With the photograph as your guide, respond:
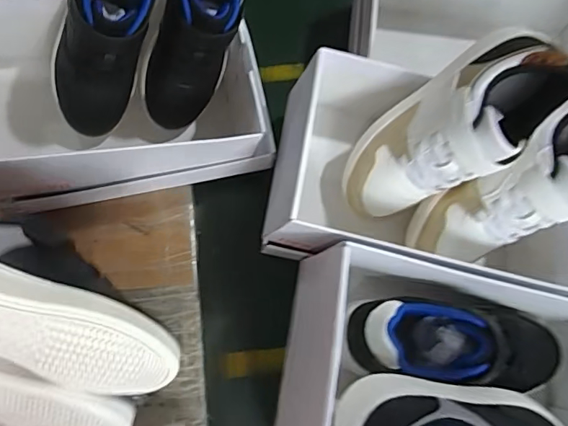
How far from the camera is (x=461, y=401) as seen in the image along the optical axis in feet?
1.399

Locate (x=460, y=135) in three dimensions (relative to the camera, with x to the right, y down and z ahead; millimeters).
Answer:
(150, -70, 433)

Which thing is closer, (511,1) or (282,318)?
(282,318)

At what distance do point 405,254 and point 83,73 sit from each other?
34.9cm

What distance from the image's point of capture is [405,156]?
47.1cm

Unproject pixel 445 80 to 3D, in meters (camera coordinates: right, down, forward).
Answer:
(0.154, -0.132, 0.475)

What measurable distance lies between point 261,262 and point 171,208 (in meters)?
0.125

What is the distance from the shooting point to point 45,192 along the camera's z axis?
0.475 meters

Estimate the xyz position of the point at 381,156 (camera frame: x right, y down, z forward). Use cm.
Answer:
(9.5, -6.0, 49.0)

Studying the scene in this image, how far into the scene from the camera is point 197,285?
533 millimetres

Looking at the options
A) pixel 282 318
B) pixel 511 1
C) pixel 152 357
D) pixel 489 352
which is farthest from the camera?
pixel 511 1

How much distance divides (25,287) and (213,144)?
0.221 m

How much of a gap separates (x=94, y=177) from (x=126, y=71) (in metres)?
0.120

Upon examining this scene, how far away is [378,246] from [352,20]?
0.364m

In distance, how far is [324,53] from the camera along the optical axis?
1.546 feet

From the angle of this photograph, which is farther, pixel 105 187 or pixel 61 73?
pixel 105 187

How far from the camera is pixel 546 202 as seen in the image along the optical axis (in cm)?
45.4

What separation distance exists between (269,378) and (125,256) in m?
0.207

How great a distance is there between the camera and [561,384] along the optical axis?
0.554 m

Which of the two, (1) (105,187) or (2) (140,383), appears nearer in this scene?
(2) (140,383)

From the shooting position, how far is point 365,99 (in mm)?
564

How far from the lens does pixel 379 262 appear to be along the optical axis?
0.445 metres

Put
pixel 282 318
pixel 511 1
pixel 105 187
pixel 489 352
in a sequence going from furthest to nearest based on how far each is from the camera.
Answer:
pixel 511 1, pixel 282 318, pixel 105 187, pixel 489 352
